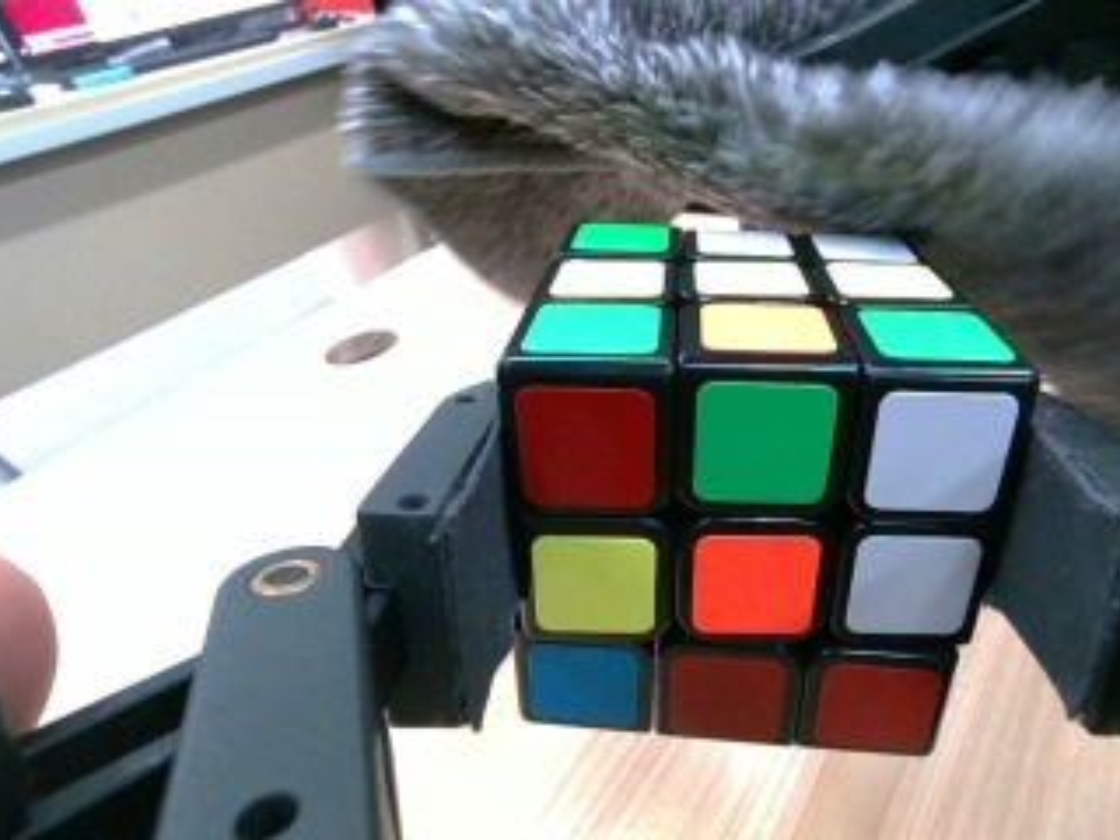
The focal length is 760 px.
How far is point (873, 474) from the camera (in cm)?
7.4
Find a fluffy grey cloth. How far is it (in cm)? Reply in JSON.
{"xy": [547, 113], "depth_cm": 12.6}
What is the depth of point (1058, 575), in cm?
6.7
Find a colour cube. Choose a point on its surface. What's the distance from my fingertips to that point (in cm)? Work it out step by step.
Where the fingertips would meet: at (735, 433), depth ≈ 11.2 cm
Colour cube: at (768, 397), depth ≈ 7.2 cm
Forward = object depth - fingertip depth = 7.2 - 11.2 = -4.0 cm
Right of the fingertips ≈ 0.0 cm
Down from the fingertips ≈ -0.4 cm
Total distance = √(forward² + right² + down²) = √((-4.0)² + 0.0² + (-0.4)²) = 4.0 cm
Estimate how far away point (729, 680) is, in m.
0.09
